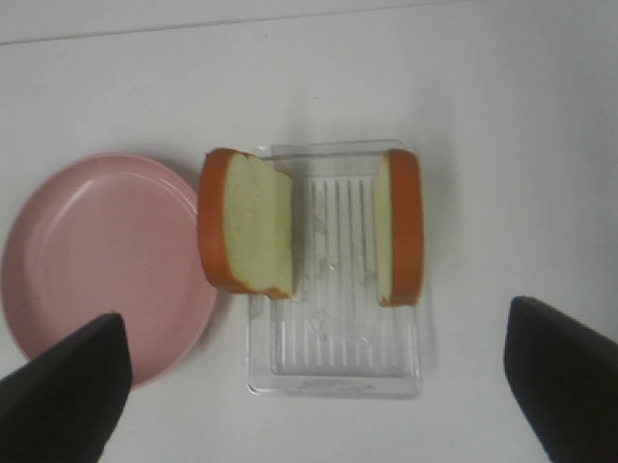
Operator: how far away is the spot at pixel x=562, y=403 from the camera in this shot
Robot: 9.8 cm
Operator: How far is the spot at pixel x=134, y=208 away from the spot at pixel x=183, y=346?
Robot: 14.1 cm
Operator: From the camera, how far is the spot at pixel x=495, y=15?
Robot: 45.7 cm
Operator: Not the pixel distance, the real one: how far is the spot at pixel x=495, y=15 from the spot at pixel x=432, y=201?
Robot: 18.8 cm
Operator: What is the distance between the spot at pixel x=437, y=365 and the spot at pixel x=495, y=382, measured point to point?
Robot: 4.6 cm
